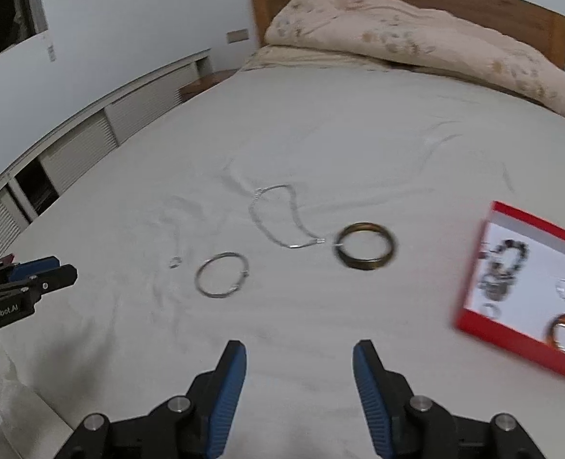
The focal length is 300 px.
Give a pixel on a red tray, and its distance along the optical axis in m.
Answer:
(542,346), 0.178 m

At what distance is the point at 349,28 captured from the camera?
3.514 feet

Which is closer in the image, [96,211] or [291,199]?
[291,199]

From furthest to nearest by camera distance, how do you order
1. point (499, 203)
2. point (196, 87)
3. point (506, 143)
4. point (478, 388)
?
1. point (196, 87)
2. point (506, 143)
3. point (499, 203)
4. point (478, 388)

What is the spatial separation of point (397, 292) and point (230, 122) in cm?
64.7

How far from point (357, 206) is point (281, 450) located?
1.060 ft

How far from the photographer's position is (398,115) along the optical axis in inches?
26.07

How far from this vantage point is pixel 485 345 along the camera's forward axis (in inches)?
8.88

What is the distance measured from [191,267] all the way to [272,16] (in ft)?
5.728

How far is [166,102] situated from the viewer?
1.662 metres

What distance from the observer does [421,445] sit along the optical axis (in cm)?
5.3

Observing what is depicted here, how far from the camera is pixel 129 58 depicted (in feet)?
4.233

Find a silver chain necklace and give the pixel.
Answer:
(281, 222)

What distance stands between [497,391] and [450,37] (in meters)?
1.282

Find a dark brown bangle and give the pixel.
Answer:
(366, 248)

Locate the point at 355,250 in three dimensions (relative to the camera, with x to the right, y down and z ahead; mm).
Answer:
(88, 24, 347)

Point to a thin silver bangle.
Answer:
(221, 274)

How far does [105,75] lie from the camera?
1.195m

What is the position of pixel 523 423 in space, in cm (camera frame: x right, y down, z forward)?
(21.7, 16.7, 15.5)

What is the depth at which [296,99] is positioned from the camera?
0.836m

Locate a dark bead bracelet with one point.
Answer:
(505, 259)

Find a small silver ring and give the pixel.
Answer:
(174, 262)

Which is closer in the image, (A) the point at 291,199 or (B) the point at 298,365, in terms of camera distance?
(B) the point at 298,365
